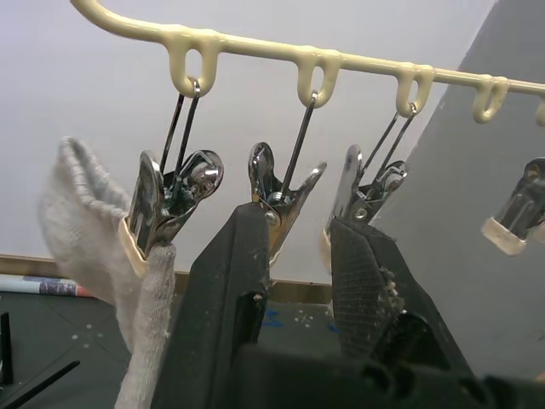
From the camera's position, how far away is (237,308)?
2.46 inches

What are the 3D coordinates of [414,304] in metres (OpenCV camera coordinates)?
(0.027, 0.020, 0.066)

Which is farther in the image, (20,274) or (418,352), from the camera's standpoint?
(20,274)

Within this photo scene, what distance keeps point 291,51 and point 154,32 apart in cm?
5.6

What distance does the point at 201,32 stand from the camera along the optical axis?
0.415 feet

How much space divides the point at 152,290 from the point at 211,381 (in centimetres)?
9.0

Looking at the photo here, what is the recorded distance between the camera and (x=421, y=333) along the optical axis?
0.06 metres

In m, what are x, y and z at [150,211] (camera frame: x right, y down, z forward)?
(-0.052, 0.004, 0.142)

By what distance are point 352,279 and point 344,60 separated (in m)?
0.12

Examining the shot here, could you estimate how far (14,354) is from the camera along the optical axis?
709mm

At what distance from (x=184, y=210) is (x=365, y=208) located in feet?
0.37

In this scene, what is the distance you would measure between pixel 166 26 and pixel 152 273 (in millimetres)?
99

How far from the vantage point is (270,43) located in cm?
14.7

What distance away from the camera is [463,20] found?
74.7cm

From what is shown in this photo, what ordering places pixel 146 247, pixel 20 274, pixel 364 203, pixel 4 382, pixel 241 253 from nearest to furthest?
1. pixel 241 253
2. pixel 146 247
3. pixel 364 203
4. pixel 4 382
5. pixel 20 274

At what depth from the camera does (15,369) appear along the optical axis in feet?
2.22

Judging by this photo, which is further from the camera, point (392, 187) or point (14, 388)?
point (14, 388)

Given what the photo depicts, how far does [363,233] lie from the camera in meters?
0.08

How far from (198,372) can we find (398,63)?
6.97 inches

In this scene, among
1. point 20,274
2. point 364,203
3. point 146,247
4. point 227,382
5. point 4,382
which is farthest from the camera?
point 20,274

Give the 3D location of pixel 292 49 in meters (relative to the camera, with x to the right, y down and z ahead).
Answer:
(0.008, -0.065, 0.143)

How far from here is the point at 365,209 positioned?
20.7 centimetres

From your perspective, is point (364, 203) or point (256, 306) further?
point (364, 203)
